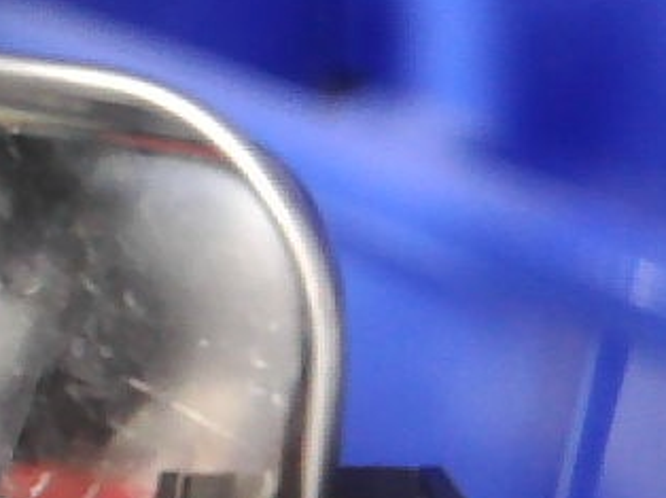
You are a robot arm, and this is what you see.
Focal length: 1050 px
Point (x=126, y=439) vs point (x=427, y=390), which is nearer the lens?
point (x=126, y=439)
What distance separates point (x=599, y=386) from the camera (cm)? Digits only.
18.7
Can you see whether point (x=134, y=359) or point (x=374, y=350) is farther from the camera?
point (x=374, y=350)
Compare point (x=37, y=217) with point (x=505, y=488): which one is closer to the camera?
point (x=37, y=217)
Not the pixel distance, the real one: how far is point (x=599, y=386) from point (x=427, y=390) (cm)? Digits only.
4.2
